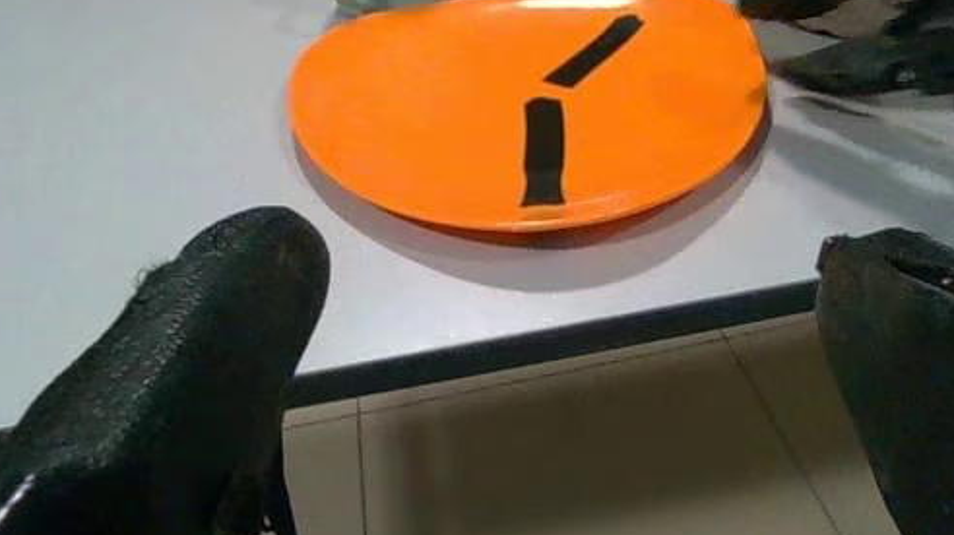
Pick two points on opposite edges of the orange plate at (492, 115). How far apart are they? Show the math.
Physical size ≈ 21.2 cm
Opposite edges: (296, 137), (765, 85)
Apparent size = √((765 - 296)² + (137 - 85)²) = 472 px
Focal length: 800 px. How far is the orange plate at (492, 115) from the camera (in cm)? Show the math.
Distance = focal length × physical size / apparent size = 800 × 21.2 / 472 = 35.9 cm
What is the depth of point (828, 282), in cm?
9.9
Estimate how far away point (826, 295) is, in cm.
10.0
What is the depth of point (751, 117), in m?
0.343
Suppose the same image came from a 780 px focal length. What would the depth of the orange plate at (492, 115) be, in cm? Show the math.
Distance = focal length × physical size / apparent size = 780 × 21.2 / 472 = 35.0 cm
